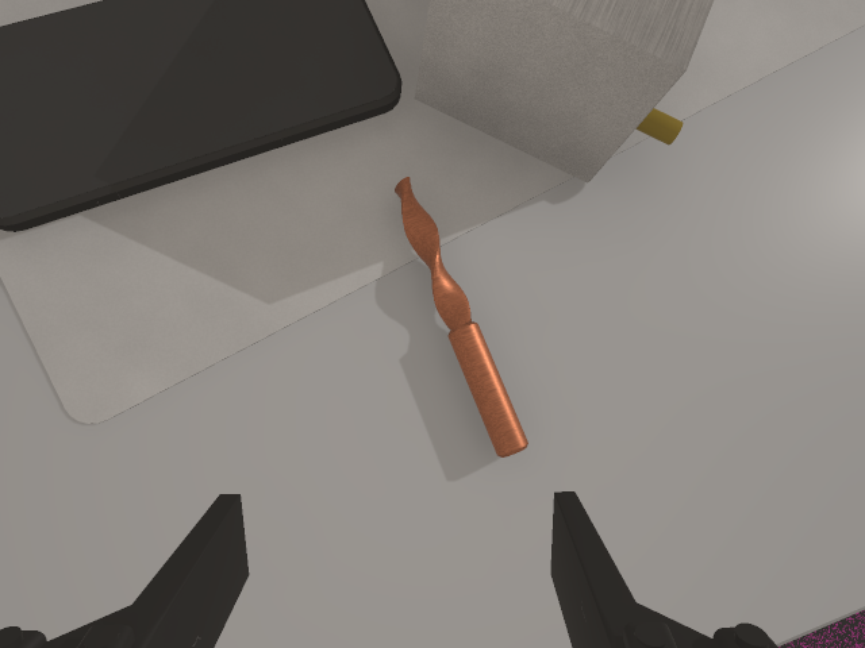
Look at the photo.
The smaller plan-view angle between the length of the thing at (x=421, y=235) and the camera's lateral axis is 68 deg.
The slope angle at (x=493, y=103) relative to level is 90 deg.
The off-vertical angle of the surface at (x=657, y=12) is 90 deg.
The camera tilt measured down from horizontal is 76 deg.
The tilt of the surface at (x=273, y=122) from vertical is 90 deg.
